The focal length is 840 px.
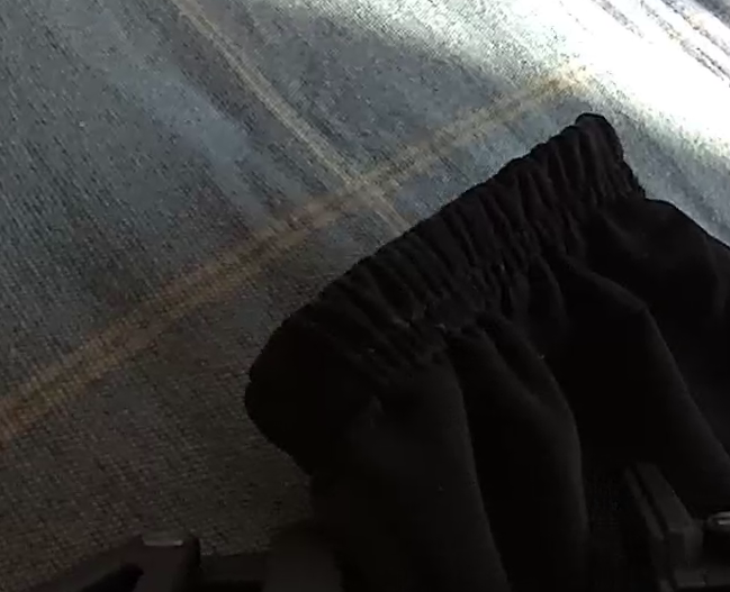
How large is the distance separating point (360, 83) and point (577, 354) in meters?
0.10

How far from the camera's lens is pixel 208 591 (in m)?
0.09

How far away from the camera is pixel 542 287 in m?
0.17

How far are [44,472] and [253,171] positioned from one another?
86 millimetres

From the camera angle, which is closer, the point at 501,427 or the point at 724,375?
the point at 501,427

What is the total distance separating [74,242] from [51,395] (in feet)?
0.12

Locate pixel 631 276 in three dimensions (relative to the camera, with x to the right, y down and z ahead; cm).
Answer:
(6.1, -0.4, 18.6)

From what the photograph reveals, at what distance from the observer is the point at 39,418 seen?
0.14 metres

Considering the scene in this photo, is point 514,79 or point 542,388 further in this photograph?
point 514,79

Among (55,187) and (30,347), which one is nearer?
(30,347)

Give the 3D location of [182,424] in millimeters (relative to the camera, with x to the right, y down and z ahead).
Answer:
(-34, 23, 152)

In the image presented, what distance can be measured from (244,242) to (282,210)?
0.01 m

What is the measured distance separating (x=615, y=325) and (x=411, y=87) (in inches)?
3.79

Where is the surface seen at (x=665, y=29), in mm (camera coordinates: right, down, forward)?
(117, -108, 308)

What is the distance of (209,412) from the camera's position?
0.507ft

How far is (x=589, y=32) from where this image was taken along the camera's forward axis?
11.11 inches

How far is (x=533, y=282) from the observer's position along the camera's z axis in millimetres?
171

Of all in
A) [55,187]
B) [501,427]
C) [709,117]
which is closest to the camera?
[501,427]

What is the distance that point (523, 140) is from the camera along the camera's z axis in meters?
0.23

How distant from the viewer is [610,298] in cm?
17.4

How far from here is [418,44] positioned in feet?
0.80

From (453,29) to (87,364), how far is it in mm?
160

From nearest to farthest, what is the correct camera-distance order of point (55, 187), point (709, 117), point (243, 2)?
point (55, 187)
point (243, 2)
point (709, 117)
